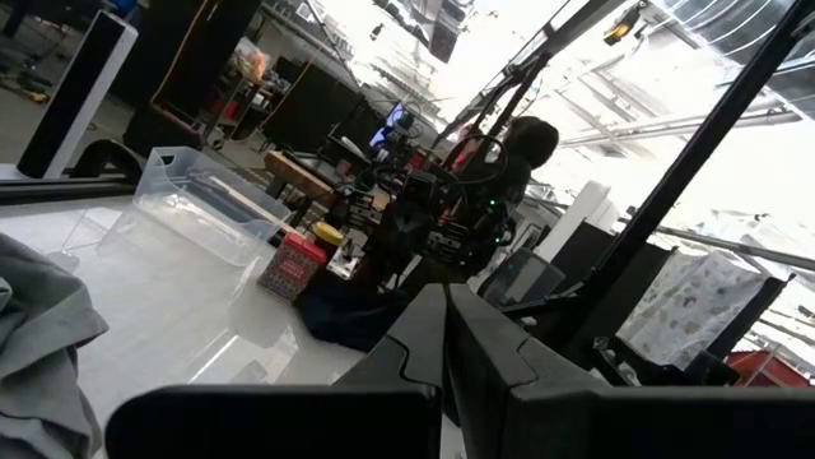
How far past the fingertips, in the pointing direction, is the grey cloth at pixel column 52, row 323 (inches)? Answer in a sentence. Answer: Looking down the gripper's axis, the fingertips are behind the grey cloth at pixel column 52, row 323 by 3.7 in.
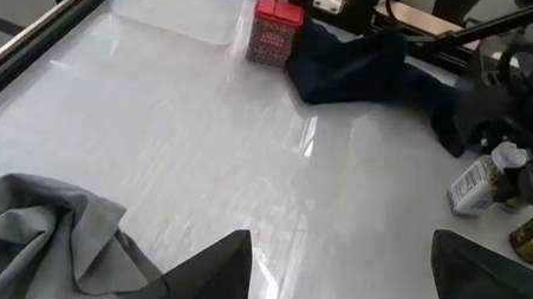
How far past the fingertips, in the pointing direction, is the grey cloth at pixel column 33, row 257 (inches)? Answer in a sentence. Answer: Looking down the gripper's axis, the fingertips are behind the grey cloth at pixel column 33, row 257 by 5.7 in.
